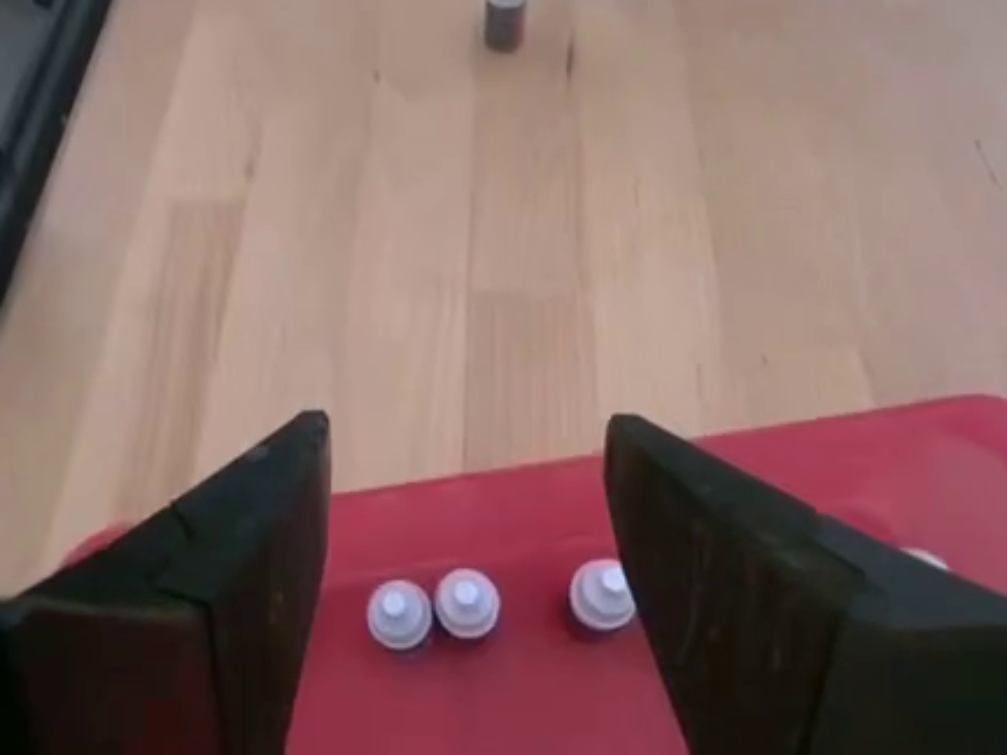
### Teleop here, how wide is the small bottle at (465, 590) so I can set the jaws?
1.6 cm.

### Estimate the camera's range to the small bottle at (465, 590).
20.0 cm.

